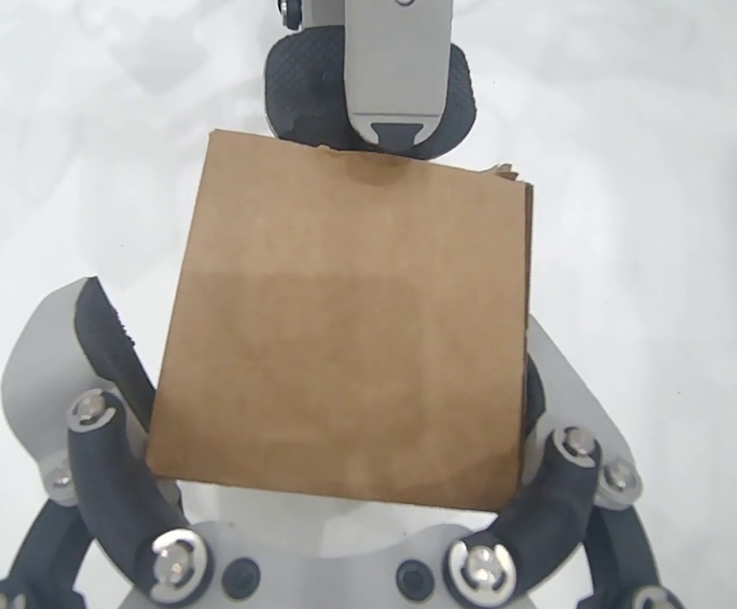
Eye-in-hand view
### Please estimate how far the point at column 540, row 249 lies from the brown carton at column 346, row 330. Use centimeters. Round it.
The vector from the point at column 540, row 249 to the brown carton at column 346, row 330 has a length of 14 cm.

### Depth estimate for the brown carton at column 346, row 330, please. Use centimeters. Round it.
The distance between the lens and the brown carton at column 346, row 330 is 9 cm.

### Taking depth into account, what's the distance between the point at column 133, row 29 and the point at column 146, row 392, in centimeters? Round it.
Straight-line distance, the point at column 133, row 29 to the point at column 146, row 392: 20 cm.

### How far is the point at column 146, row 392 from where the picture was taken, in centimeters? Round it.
Relative to the camera, the point at column 146, row 392 sits at a depth of 9 cm.

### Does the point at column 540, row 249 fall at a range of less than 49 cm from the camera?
Yep

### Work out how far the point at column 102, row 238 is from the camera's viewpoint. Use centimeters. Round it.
The point at column 102, row 238 sits 16 cm from the camera.

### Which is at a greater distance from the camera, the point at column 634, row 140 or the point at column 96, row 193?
Out of the point at column 634, row 140 and the point at column 96, row 193, the one further from the camera is the point at column 634, row 140.

